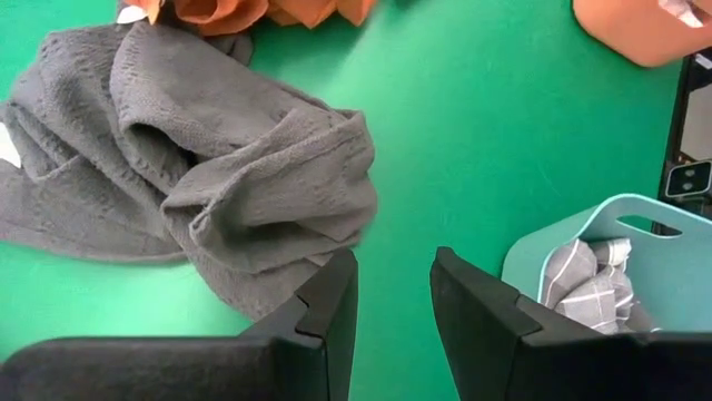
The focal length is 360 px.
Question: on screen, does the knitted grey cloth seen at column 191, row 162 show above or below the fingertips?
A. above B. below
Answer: A. above

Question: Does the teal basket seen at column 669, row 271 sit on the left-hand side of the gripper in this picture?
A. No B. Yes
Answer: A. No

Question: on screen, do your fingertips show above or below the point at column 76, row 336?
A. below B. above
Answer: B. above

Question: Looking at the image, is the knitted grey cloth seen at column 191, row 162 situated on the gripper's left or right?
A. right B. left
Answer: B. left

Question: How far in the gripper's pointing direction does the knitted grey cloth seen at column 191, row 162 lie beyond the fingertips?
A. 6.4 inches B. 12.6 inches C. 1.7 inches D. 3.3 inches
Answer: A. 6.4 inches

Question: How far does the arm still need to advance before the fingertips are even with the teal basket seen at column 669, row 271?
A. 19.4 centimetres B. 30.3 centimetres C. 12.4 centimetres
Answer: A. 19.4 centimetres

